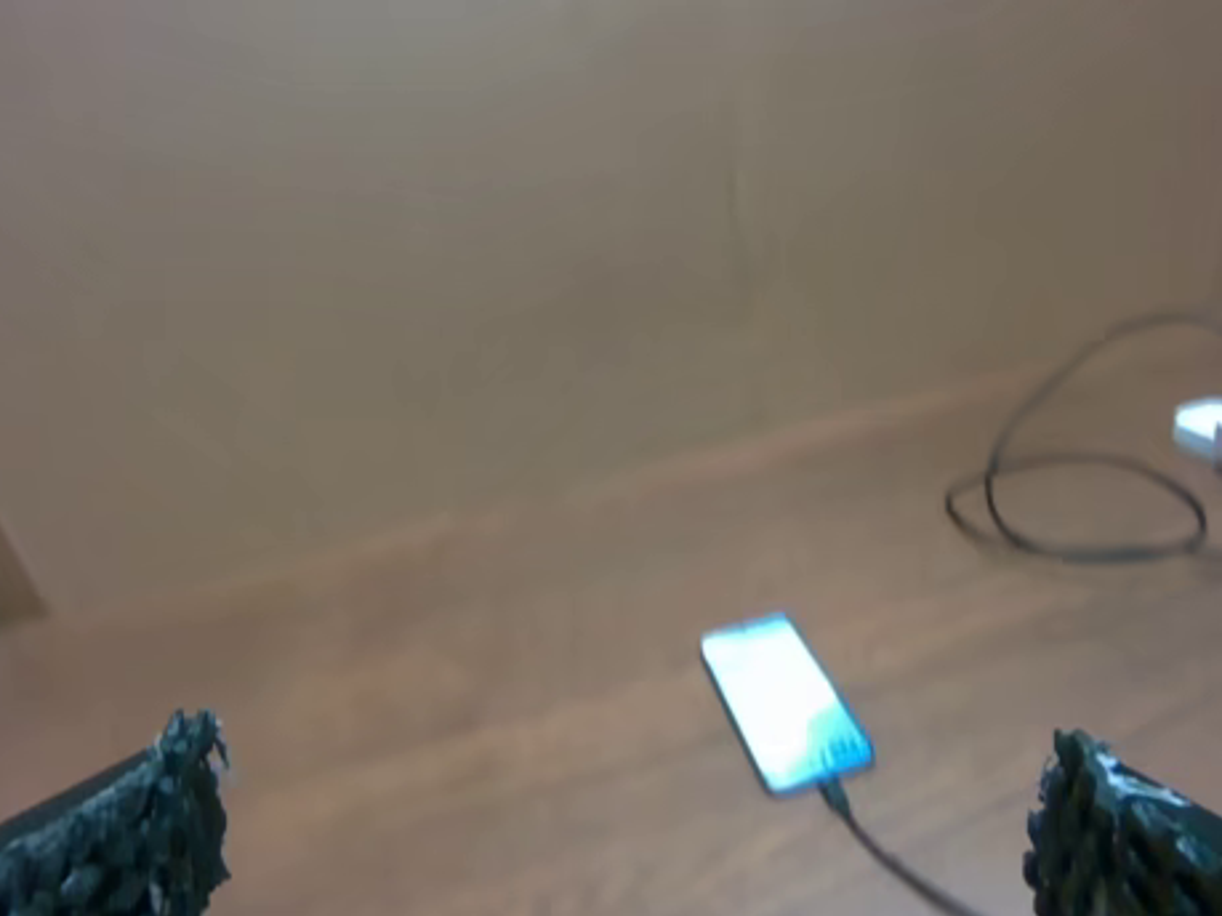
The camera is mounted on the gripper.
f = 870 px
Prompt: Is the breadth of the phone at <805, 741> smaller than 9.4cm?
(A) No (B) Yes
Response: (B)

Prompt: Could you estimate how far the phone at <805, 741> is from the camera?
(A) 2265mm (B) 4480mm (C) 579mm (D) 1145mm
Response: (C)

